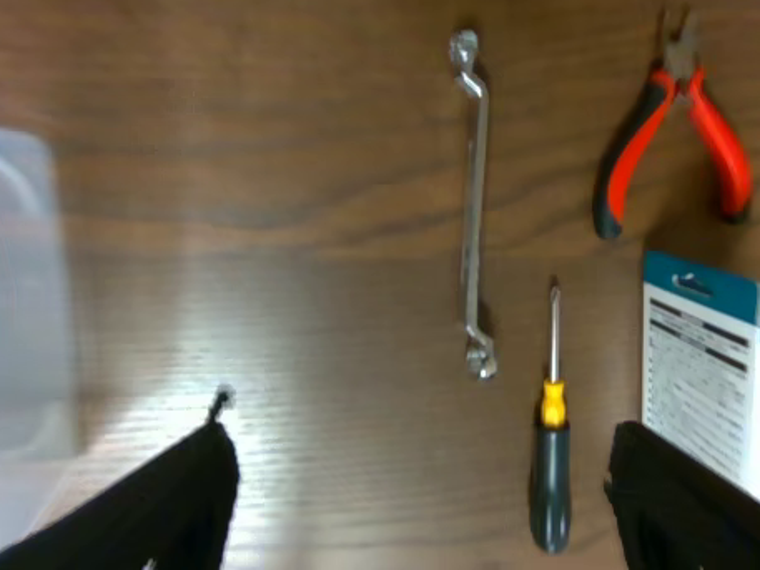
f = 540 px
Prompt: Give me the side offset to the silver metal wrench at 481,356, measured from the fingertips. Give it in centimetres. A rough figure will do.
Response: 3 centimetres right to line up with the silver metal wrench at 481,356.

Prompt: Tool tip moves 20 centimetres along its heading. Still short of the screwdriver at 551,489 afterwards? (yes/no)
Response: no

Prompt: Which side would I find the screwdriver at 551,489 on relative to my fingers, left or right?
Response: That's right.

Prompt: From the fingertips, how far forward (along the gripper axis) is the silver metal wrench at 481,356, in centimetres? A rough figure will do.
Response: Something like 17 centimetres.

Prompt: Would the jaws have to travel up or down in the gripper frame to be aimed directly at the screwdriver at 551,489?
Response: To aim directly at the screwdriver at 551,489, the end effector must shift, in its own frame, down.

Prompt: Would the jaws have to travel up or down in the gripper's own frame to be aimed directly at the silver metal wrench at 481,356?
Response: In the end effector's frame, the vertical direction toward the silver metal wrench at 481,356 is down.

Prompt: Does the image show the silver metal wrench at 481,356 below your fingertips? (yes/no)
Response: No.

